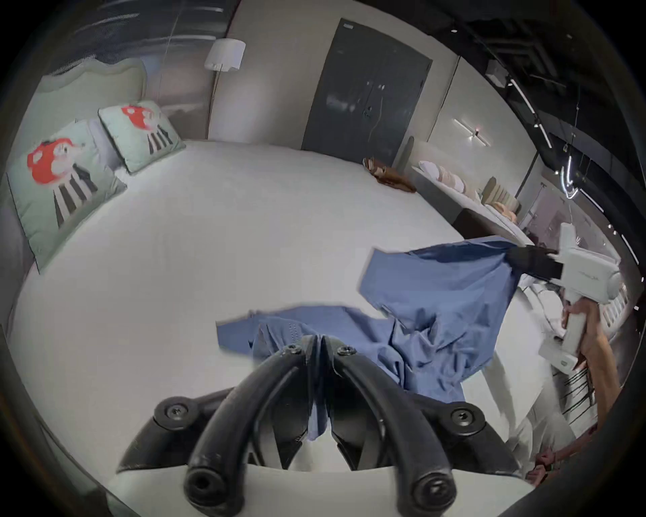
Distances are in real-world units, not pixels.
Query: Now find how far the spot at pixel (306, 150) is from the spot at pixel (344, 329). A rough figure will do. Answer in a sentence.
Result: As the crow flies, the spot at pixel (344, 329) to the spot at pixel (306, 150) is 2783 millimeters.
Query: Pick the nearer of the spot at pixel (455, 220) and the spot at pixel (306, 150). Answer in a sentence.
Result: Of the spot at pixel (455, 220) and the spot at pixel (306, 150), the lower depth value goes to the spot at pixel (455, 220).
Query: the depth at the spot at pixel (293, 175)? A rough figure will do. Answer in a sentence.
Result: The estimated depth of the spot at pixel (293, 175) from the camera is 697 millimeters.
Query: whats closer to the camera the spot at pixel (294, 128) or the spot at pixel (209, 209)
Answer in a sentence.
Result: The spot at pixel (294, 128) and the spot at pixel (209, 209) differ in depth, and the closer of them is the spot at pixel (209, 209).
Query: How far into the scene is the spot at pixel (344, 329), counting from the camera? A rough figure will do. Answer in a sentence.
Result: The depth of the spot at pixel (344, 329) is 266 millimeters.
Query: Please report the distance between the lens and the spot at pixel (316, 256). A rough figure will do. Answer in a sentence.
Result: In camera coordinates, the spot at pixel (316, 256) has a depth of 382 millimeters.
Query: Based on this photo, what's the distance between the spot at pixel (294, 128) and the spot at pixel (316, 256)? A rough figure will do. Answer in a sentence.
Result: Taking depth into account, the spot at pixel (294, 128) and the spot at pixel (316, 256) are 2562 millimeters apart.
